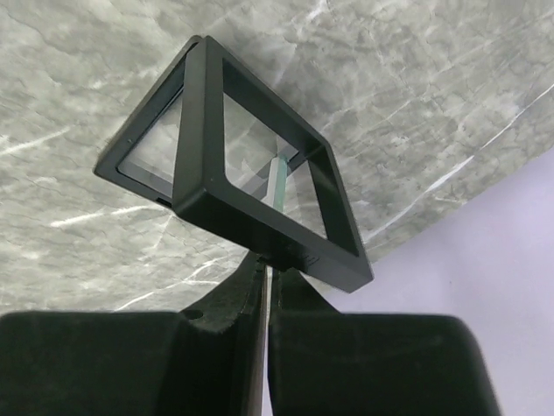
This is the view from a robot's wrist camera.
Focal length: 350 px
what is distance of the spot at pixel 191,125 to the camera -> Approx. 8.4 cm
Say whether the spot at pixel 320,158 sits closer to the lens than the spot at pixel 61,286 does. -> Yes
Estimate the distance that separates the spot at pixel 122,266 and the spot at pixel 164,81. -> Approx. 12.0 cm
How far is the spot at pixel 122,266 from where the picture was taken? -> Approx. 20.0 cm
Which is further into the scene, the spot at pixel 272,144 or the spot at pixel 164,81? -> The spot at pixel 272,144
